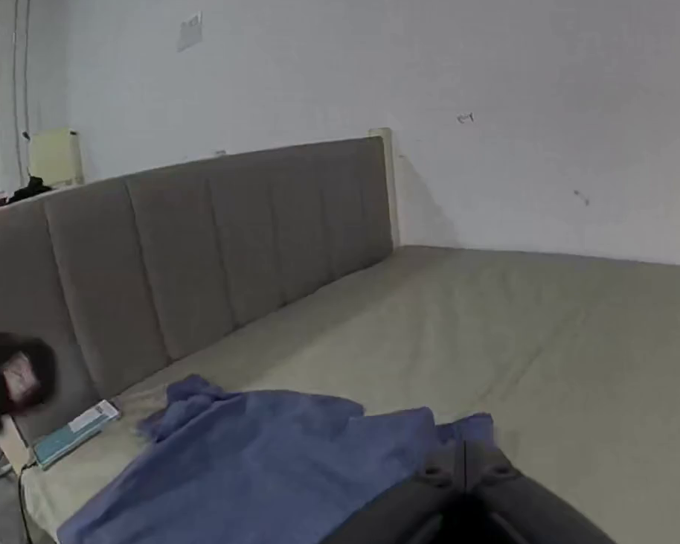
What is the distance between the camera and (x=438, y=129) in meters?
1.175

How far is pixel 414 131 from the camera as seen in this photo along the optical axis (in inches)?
48.25

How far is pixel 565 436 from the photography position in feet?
1.357

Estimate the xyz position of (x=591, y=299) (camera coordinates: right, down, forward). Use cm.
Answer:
(49.6, 5.6, 73.4)

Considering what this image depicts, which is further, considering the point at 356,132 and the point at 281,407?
the point at 356,132

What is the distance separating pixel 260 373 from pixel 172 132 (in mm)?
1817

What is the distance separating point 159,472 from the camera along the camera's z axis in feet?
1.517

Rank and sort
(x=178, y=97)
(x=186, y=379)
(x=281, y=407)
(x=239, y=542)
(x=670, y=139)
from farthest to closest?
(x=178, y=97)
(x=670, y=139)
(x=186, y=379)
(x=281, y=407)
(x=239, y=542)

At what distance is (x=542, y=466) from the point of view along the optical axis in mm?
380

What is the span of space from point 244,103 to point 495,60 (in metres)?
1.061

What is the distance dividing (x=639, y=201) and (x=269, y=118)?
52.60 inches

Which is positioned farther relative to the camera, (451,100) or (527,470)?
(451,100)

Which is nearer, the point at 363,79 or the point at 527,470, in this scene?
the point at 527,470

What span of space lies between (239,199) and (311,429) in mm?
531

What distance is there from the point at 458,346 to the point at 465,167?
26.40 inches

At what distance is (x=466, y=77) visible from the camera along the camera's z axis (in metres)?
1.068

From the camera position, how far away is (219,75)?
1.721 meters

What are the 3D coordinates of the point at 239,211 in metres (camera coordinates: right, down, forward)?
(-0.213, -0.123, 0.874)

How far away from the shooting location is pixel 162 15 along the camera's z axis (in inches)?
75.19

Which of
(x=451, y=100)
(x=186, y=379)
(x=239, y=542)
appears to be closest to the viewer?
(x=239, y=542)

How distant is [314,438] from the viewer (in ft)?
1.613

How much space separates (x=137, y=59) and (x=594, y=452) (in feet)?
9.019

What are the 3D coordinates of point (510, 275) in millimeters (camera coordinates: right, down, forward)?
(401, 9, 940)
